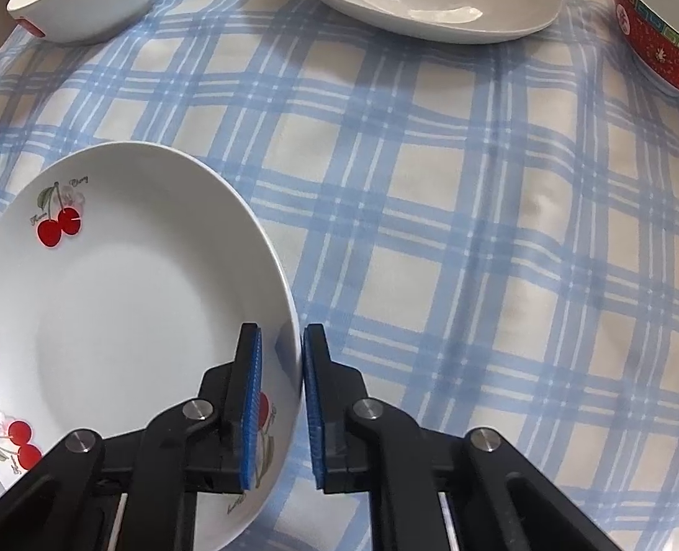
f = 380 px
<question>If you stretched a string from point (525, 213) straight to point (488, 393), how long would it be in cm? Answer in JSON.</question>
<answer>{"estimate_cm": 7.5}</answer>
<question>Point (115, 105) vs point (557, 454): is the first one nearer the camera? Answer in JSON.</question>
<answer>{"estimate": false}</answer>
<question>Give me the range from the camera to point (488, 393). [cm] Answer in JSON.</question>
<answer>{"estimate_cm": 13.9}</answer>
<question>I'd like to know the distance between point (557, 454) and point (341, 442). [cm] Answer in JSON.</question>
<answer>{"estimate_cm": 11.8}</answer>
<question>Tell me the distance from the camera to point (504, 245). [cm] Answer in JSON.</question>
<answer>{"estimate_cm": 14.8}</answer>
<question>i need the depth for point (131, 52)
[cm] Answer in JSON.</question>
<answer>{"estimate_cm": 18.7}</answer>
<question>What's nearer the camera in this picture, point (341, 442) or point (525, 213)? Answer in JSON.</question>
<answer>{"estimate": "point (341, 442)"}</answer>
<question>Between point (115, 105) and point (131, 52), how far is it in cm? Answer in JSON.</question>
<answer>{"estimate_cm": 4.3}</answer>
